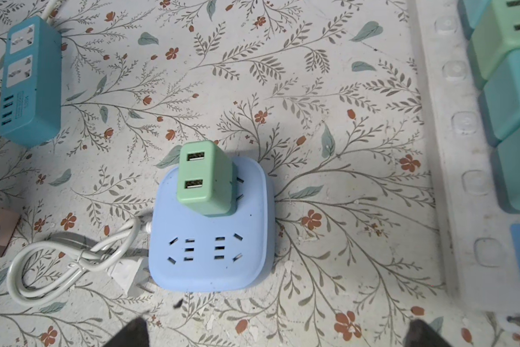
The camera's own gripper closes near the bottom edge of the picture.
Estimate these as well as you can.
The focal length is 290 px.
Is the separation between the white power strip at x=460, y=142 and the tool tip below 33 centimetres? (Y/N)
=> Y
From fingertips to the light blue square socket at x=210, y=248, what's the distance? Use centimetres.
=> ~13.3 centimetres
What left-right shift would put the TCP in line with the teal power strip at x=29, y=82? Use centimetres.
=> 27.7 centimetres to the left
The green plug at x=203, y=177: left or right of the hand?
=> left
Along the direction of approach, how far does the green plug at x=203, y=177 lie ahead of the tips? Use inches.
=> ~4.1 inches
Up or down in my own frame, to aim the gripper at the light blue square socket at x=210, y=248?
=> down
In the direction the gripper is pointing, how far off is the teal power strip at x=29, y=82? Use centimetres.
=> ~27.6 centimetres
